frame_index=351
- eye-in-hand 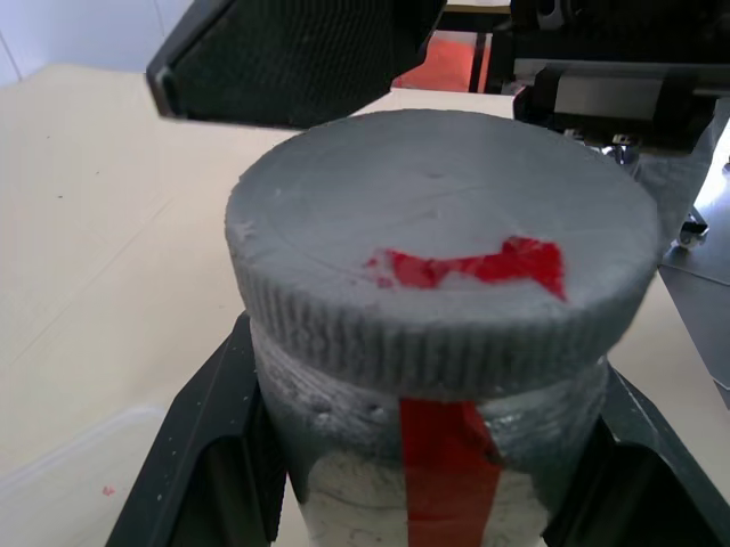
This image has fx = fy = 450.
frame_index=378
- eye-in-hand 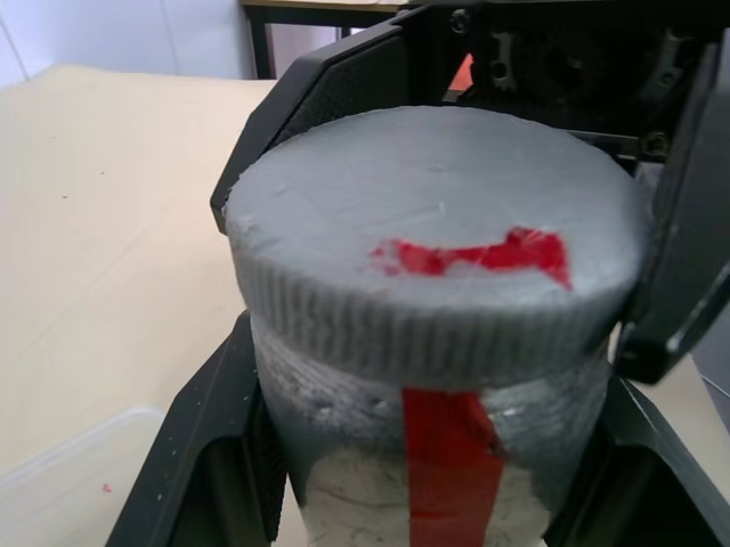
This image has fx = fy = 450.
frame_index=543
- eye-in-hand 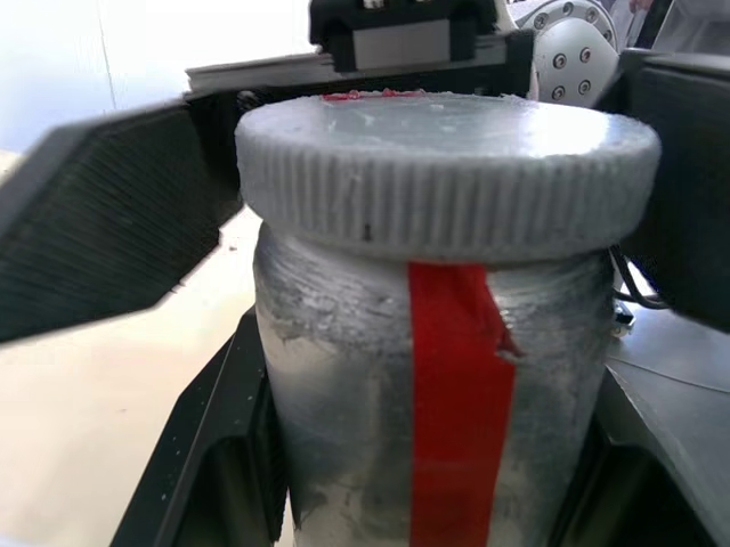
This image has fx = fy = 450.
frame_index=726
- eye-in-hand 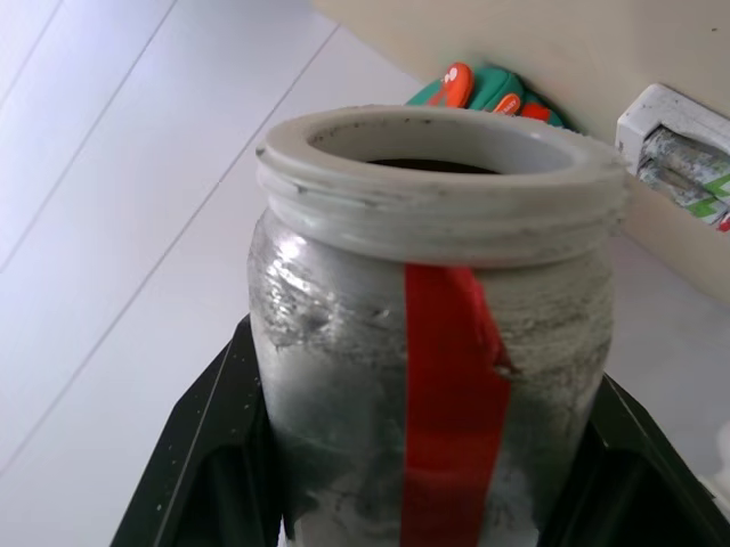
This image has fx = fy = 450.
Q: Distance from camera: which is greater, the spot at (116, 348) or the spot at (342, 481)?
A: The spot at (116, 348).
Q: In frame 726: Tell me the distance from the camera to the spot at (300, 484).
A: Roughly 2.5 in from the viewpoint.
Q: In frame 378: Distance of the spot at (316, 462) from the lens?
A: I'd estimate 2.4 in.
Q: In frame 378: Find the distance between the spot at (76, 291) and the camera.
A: It's about 11.9 in away.
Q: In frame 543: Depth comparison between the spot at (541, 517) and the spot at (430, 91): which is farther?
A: The spot at (430, 91) is the farther one.
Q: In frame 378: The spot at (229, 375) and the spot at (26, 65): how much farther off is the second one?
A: Close to 23.5 in.
